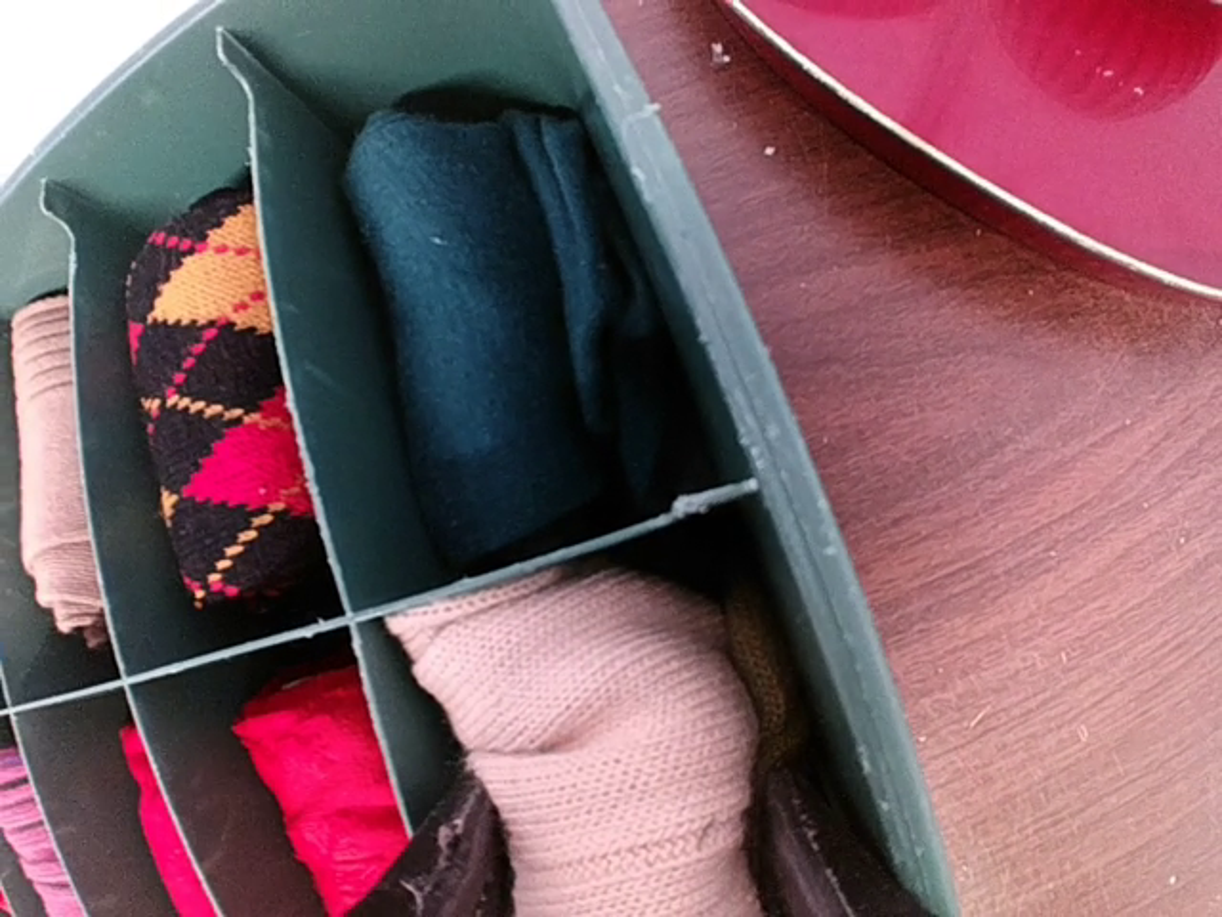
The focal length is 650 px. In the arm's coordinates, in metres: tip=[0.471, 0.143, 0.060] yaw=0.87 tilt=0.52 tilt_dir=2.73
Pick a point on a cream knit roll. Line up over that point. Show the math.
Cream knit roll: pixel (592, 696)
Where the gripper would land: (629, 803)
Error right in the image ~ -0.001 m
Error up in the image ~ 0.024 m
Image right, in the arm's axes = (cos(yaw), sin(yaw)) = (cos(0.87), sin(0.87)) = (0.645, 0.764)
Image up, in the arm's axes = (-sin(yaw), cos(yaw)) = (-0.764, 0.645)
Move = error right * image right + error up * image up = -0.001 * (0.645, 0.764) + 0.024 * (-0.764, 0.645) = (-0.019, 0.015) m
Goal = tip + move = (0.471, 0.143) + (-0.019, 0.015) = (0.452, 0.158) m
Distance to move = sqrt((-0.019)**2 + 0.015**2) = 0.024 m
Lined up to begin with (within 0.02 m)? 0.024 >= 0.02, so no
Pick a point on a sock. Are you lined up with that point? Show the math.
Sock: pixel (58, 545)
Where the gripper would land: (629, 803)
Error right in the image ~ -0.129 m
Error up in the image ~ 0.038 m
Image right, in the arm's axes = (cos(yaw), sin(yaw)) = (cos(0.87), sin(0.87)) = (0.645, 0.764)
Image up, in the arm's axes = (-sin(yaw), cos(yaw)) = (-0.764, 0.645)
Move = error right * image right + error up * image up = -0.129 * (0.645, 0.764) + 0.038 * (-0.764, 0.645) = (-0.112, -0.074) m
Goal = tip + move = (0.471, 0.143) + (-0.112, -0.074) = (0.359, 0.069) m
Distance to move = sqrt((-0.112)**2 + (-0.074)**2) = 0.134 m
Lined up (within 0.02 m)? 0.134 >= 0.02, so no
